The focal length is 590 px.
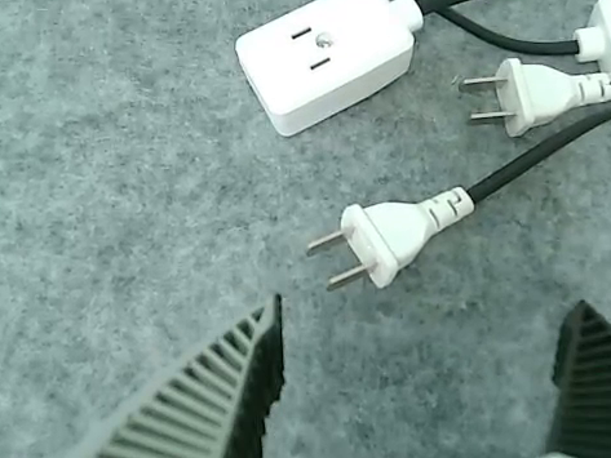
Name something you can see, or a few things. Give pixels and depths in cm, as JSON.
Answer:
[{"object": "white single outlet", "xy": [328, 58], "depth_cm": 15.3}]

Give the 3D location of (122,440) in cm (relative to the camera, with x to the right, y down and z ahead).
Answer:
(-2.5, 2.9, 8.4)

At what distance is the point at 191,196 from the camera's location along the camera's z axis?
158 millimetres

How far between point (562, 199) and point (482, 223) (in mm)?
25

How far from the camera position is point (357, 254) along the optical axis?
0.15 metres

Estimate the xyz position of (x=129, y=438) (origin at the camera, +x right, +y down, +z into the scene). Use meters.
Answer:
(-0.024, 0.029, 0.085)

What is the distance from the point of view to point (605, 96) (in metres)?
0.16

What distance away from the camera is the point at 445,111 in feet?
0.55

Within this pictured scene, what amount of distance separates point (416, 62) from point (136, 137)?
82 mm

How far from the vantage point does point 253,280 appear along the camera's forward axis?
6.04 inches

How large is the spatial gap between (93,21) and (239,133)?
0.05 metres

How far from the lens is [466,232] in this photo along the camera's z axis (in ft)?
0.52

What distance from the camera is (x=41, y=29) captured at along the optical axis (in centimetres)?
16.8

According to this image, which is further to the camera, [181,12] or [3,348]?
[181,12]

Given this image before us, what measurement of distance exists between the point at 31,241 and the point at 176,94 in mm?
53

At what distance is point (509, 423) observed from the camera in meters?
0.15
